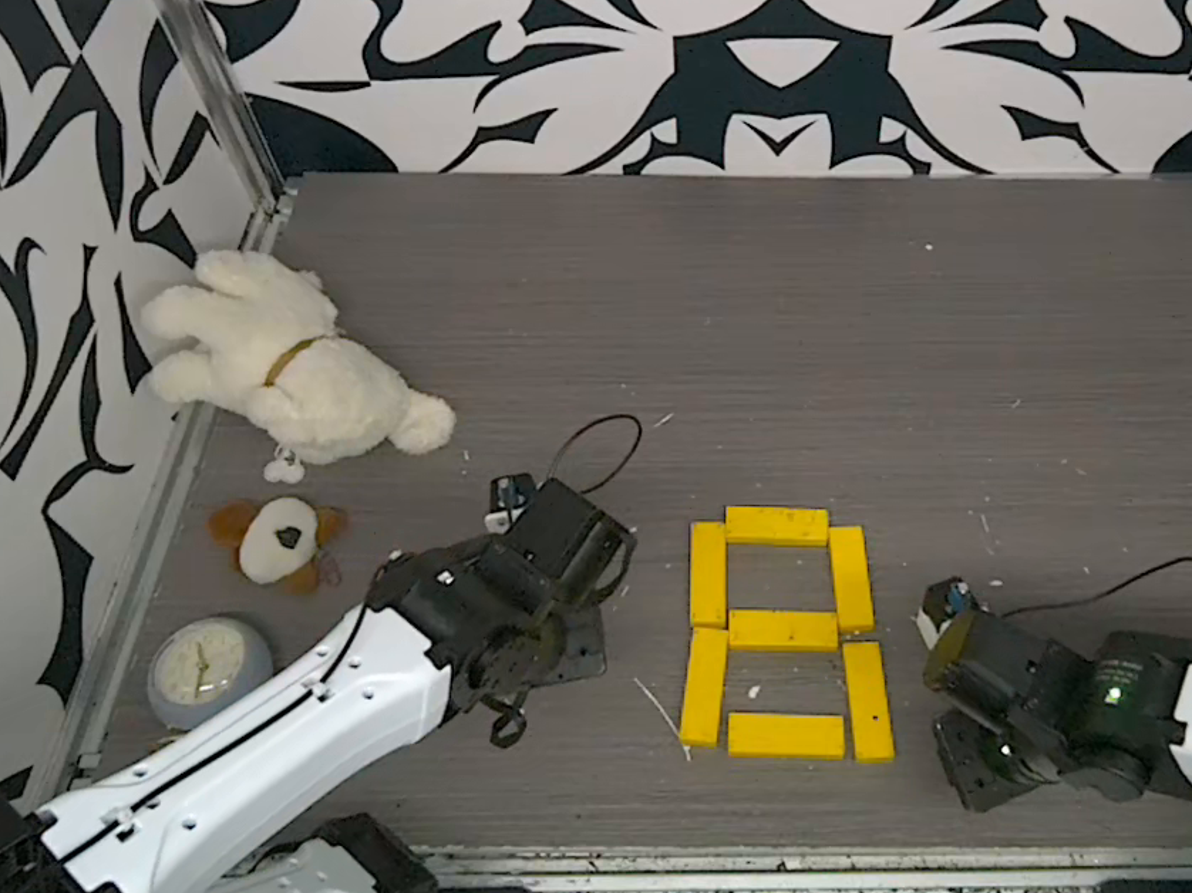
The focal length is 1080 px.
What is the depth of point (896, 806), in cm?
81.9
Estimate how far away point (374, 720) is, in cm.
52.4
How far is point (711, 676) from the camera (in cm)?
87.3
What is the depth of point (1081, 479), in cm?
99.8
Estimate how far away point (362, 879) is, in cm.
64.1
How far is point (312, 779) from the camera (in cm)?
50.1
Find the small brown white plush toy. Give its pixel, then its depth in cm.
(279, 542), 91.9 cm
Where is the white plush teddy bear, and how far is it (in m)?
(253, 332), 0.969 m
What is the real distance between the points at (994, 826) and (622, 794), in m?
0.282
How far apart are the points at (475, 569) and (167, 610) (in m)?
0.462
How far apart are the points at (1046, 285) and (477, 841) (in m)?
0.782
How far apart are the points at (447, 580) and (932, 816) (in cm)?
44.9
